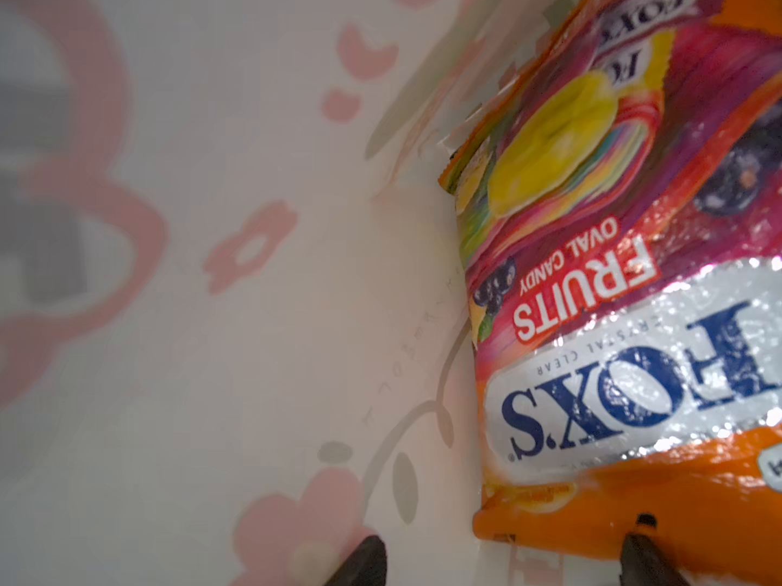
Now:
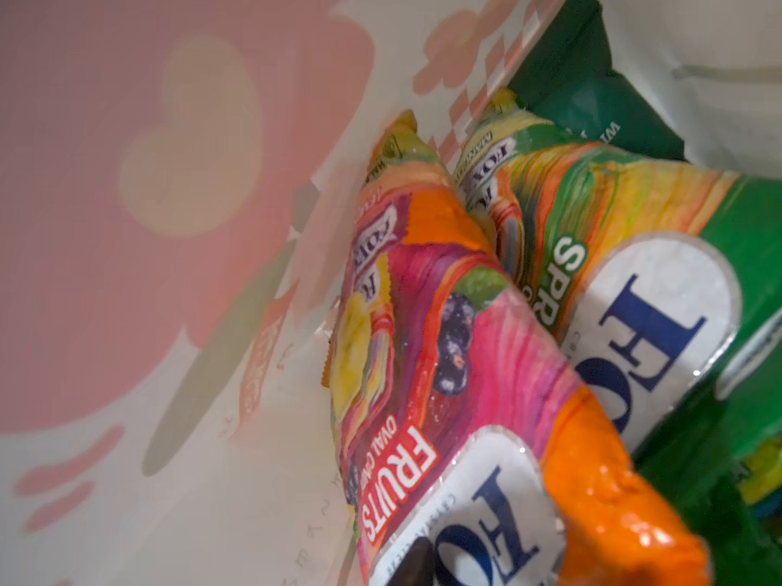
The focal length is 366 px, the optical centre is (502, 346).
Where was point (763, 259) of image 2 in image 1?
out of view
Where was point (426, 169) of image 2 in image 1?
out of view
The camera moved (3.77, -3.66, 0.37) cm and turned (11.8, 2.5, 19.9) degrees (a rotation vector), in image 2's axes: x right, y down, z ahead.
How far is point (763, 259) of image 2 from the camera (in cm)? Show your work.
Match in image 1: out of view, so can't triangulate
Depth by eye ~ 7.7 cm
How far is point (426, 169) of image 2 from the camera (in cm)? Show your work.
Match in image 1: out of view, so can't triangulate
Depth by eye ~ 12.1 cm
